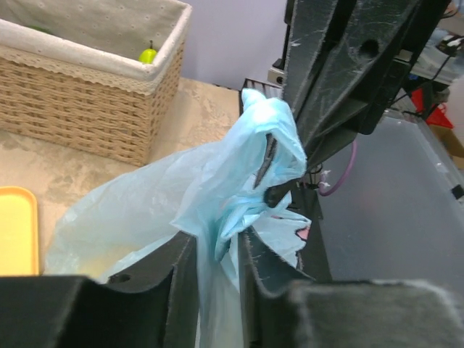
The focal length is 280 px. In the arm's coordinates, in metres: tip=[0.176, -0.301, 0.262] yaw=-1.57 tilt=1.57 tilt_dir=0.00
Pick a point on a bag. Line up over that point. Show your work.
Bag: at (197, 191)
Where the gripper would land: (221, 222)
Offset right in the image ≈ -0.017 m
Offset up in the image ≈ -0.003 m
Image right, in the arm's axes = (cos(yaw), sin(yaw)) = (cos(-1.57), sin(-1.57)) = (0.001, -1.000)
Image up, in the arm's axes = (-sin(yaw), cos(yaw)) = (1.000, 0.001)
Move = offset right × image right + offset up × image up = -0.017 × (0.001, -1.000) + (-0.003) × (1.000, 0.001) = (-0.003, 0.017) m
Target = tip + move = (0.176, -0.301) + (-0.003, 0.017) = (0.173, -0.284) m
Distance to move = √((-0.003)² + 0.017²) = 0.017 m
Lined up to begin with (within 0.02 m)? 0.017 < 0.02, so yes
